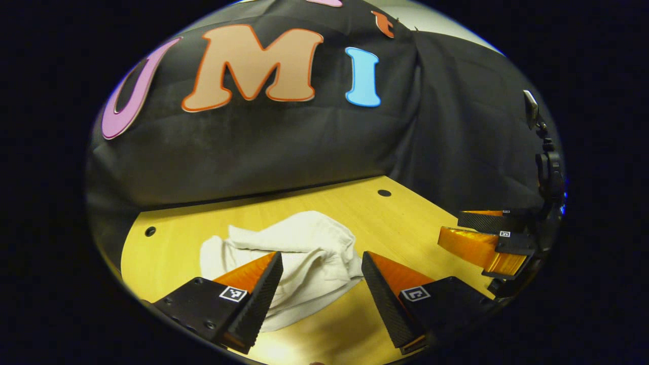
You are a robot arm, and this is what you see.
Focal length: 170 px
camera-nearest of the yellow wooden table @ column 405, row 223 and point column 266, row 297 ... point column 266, row 297
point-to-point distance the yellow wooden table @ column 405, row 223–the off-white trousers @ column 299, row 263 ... 337 mm
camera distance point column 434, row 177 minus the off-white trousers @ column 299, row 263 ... 423 mm
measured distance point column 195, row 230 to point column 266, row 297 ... 376 mm
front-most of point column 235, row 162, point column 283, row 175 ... point column 235, row 162
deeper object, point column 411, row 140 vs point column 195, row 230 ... point column 411, row 140
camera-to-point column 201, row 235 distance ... 302 mm
